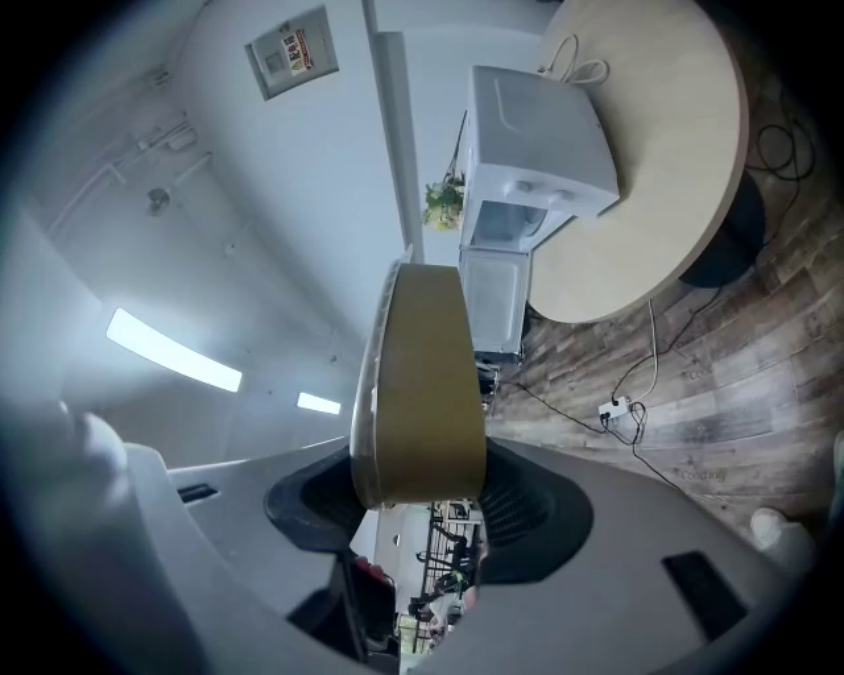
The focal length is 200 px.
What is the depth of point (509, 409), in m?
2.678
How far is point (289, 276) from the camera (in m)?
2.253
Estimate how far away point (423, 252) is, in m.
1.988
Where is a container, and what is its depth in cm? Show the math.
Pixel: (416, 384)
Endpoints: (358, 387), (478, 380)
Size in pixels = sqrt((478 - 358)**2 + (387 - 380)**2) = 120 px
Actual size ~ 5.5 cm
Depth = focal length * actual size / size in pixels = 200 * 5.5 / 120 = 9.2 cm
